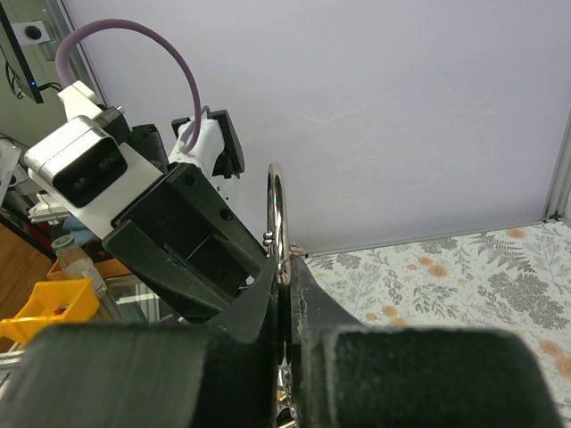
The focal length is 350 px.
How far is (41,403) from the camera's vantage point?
0.098ft

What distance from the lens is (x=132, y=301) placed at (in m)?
0.87

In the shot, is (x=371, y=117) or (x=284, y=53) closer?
(x=284, y=53)

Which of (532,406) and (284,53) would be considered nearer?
(532,406)

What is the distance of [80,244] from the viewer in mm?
937

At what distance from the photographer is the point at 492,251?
31.05 inches

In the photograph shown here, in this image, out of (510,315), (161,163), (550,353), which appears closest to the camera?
(161,163)

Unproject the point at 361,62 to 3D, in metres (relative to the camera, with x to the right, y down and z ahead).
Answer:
(0.150, -0.317, 0.710)

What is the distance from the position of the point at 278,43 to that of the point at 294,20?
5.0 cm

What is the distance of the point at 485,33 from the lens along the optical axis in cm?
68.3

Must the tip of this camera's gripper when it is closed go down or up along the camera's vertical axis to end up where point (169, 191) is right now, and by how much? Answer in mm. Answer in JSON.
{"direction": "up", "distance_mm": 36}

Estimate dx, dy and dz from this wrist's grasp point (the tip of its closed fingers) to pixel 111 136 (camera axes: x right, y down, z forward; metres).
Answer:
(-0.100, -0.065, 0.048)

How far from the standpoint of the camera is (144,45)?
680mm

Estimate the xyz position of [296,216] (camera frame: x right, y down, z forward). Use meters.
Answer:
(0.021, -0.005, 0.899)

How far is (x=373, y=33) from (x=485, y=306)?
0.57 metres

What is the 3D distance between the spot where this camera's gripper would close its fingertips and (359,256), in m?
0.72

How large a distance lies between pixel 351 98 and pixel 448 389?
775 mm

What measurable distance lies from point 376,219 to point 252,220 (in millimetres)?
321

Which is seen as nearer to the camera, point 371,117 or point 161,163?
point 161,163

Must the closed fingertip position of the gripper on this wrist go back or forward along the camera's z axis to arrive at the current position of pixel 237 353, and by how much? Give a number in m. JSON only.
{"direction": "back", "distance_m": 0.108}

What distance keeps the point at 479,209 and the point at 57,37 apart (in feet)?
3.33

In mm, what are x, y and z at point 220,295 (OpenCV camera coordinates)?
(-41, 47, 211)

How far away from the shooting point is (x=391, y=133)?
78.8 centimetres

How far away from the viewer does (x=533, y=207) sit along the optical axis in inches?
35.20

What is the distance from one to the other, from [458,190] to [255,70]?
22.19 inches

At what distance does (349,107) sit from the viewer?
756 mm

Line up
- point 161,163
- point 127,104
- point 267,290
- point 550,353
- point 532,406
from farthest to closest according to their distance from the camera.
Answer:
point 127,104 > point 550,353 > point 161,163 > point 267,290 > point 532,406
